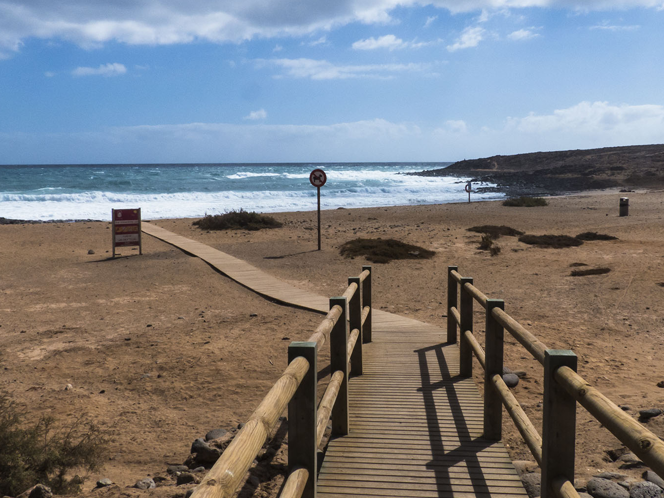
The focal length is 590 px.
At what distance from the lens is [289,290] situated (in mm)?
10624

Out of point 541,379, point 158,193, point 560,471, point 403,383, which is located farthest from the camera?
point 158,193

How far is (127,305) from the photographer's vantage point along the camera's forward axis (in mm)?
9985

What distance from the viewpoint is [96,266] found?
14.3 meters

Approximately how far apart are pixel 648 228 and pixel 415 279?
11838 millimetres

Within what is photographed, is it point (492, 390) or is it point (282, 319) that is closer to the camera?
point (492, 390)

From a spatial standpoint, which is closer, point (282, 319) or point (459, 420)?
point (459, 420)

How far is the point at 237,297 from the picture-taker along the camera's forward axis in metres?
10.5

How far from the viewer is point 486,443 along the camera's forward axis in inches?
158

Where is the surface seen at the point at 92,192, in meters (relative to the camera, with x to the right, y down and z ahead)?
(-18.53, -4.37, 46.16)

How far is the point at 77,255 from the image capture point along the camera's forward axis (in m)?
16.1

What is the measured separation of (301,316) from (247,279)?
3359mm

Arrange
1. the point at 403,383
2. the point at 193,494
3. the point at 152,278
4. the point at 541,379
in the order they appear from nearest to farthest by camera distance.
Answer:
the point at 193,494 < the point at 403,383 < the point at 541,379 < the point at 152,278

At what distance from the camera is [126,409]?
5.61 m

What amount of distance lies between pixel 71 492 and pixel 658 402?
4855mm

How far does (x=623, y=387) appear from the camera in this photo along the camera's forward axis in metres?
5.90

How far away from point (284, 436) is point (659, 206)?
29.3 metres

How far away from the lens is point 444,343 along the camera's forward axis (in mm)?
6682

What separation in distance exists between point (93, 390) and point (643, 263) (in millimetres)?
11703

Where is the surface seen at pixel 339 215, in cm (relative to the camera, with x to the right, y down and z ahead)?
(39, -164, 2874)

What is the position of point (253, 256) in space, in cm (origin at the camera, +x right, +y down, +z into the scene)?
(-208, 19, 1559)

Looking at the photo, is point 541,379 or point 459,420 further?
point 541,379

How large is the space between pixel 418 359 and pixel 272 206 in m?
32.3
